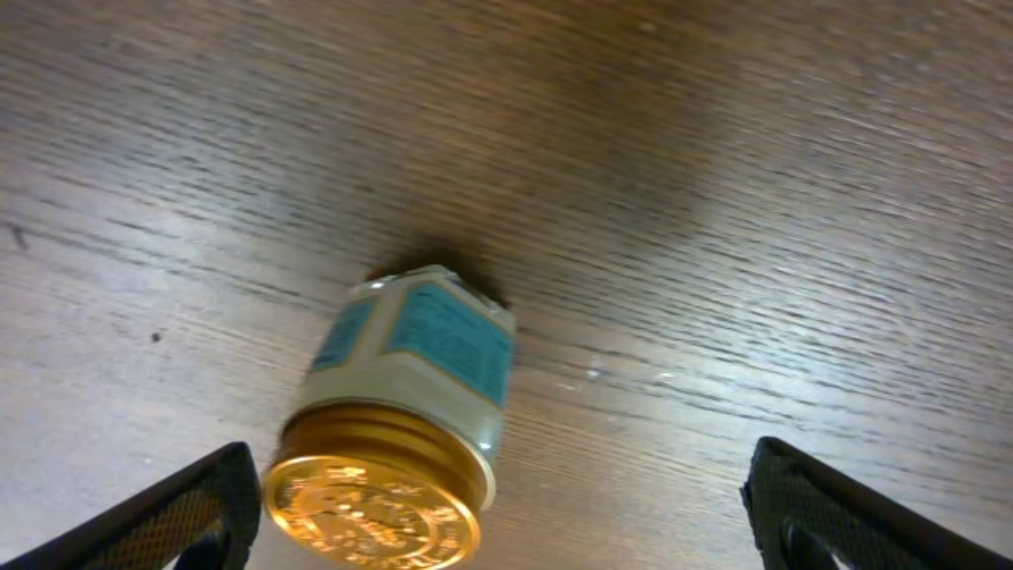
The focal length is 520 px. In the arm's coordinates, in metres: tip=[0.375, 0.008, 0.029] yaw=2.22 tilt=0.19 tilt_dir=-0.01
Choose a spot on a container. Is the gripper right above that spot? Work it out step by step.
Container: at (377, 482)
Going straight down, the gripper lands at: (503, 468)
Offset right in the picture ≈ -0.018 m
Offset up in the picture ≈ 0.009 m (as if seen from straight overhead; perspective puts the point's pixel below the landing spot)
Picture right, in the arm's axes = (cos(yaw), sin(yaw)) = (cos(2.22), sin(2.22)) = (-0.605, 0.797)
Picture up, in the arm's axes = (-sin(yaw), cos(yaw)) = (-0.797, -0.605)
Move = offset right × picture right + offset up × picture up = -0.018 × (-0.605, 0.797) + 0.009 × (-0.797, -0.605) = (0.004, -0.020) m
Goal = tip + move = (0.375, 0.008) + (0.004, -0.020) = (0.379, -0.012) m
Distance to move = √(0.004² + (-0.020)²) = 0.02040 m
Lined up (within 0.02 m)? 0.02040 ≥ 0.02, so no
